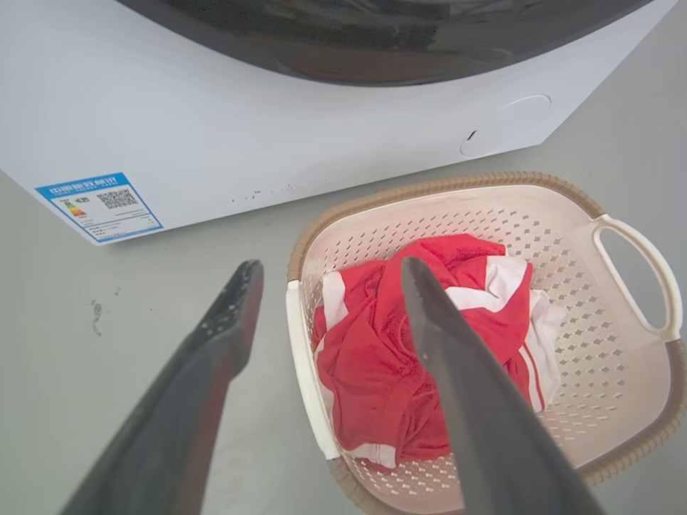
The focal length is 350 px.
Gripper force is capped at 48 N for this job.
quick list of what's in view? Basket, red and white clothing, white appliance, blue label, gripper fingers
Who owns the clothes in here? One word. Unknown
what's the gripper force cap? 48 N
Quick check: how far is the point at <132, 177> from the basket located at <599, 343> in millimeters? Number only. 466
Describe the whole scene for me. The wrist camera looks down at a pale perforated basket with red and white clothing in it, sitting on a grey floor. A white appliance with a dark curved front and a blue label stands behind it. The two dark gripper fingers reach in from the bottom of the view.
